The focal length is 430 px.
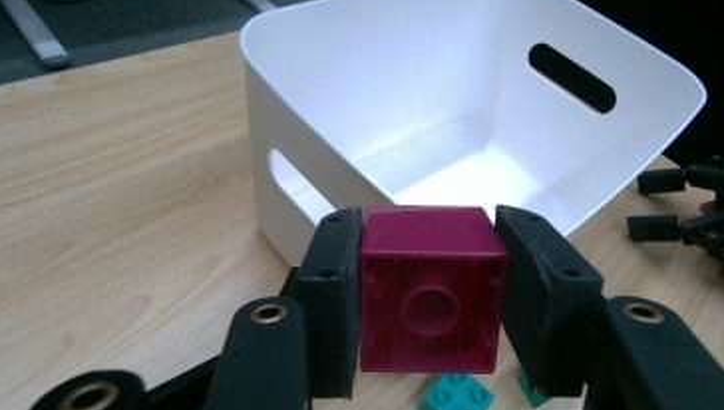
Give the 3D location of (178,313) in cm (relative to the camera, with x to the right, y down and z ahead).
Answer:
(-11.2, 6.7, 26.8)

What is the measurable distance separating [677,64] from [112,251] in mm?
397

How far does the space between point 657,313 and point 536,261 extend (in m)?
0.021

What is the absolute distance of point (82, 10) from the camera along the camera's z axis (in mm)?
1551

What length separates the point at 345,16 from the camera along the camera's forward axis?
0.264 metres

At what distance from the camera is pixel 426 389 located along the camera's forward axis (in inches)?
10.37

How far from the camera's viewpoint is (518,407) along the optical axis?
26.5cm

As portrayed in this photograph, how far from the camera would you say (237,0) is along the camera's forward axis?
70.31 inches

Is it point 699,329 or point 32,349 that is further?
point 699,329

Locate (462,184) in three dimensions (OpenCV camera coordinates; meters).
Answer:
(0.089, -0.018, 0.380)

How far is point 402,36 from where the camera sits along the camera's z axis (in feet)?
1.022

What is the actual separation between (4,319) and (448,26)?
13.74 inches

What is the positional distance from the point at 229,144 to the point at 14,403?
0.716 feet

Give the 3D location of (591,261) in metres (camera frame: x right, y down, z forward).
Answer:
(0.196, 0.048, 0.356)

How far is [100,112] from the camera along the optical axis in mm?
365

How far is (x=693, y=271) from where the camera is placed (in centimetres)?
36.9

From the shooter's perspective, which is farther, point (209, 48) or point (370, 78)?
point (209, 48)

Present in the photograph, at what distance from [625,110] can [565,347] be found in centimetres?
31.2

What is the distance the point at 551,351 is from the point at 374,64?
0.270m

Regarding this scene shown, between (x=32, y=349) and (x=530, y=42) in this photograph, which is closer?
(x=32, y=349)

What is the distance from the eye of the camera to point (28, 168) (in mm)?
318

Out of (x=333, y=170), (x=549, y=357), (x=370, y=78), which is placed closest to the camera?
(x=549, y=357)

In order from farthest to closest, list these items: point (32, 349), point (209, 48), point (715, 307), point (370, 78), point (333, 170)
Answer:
point (209, 48)
point (715, 307)
point (370, 78)
point (32, 349)
point (333, 170)
